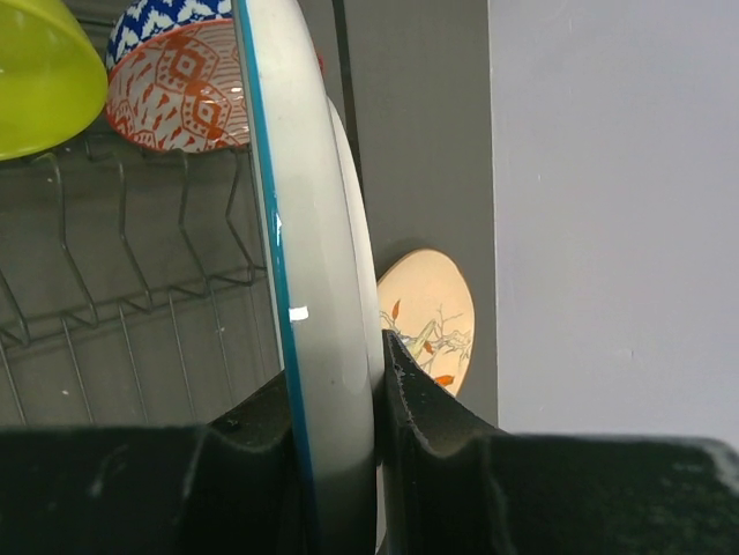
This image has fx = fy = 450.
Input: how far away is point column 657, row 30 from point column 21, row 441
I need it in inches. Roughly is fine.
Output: 22 in
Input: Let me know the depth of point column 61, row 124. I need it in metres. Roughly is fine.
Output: 0.22 m
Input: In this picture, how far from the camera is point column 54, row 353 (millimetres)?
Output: 272 mm
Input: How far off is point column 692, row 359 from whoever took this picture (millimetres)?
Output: 477 mm
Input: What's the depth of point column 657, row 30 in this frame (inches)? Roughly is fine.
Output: 17 in
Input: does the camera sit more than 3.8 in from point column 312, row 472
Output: No
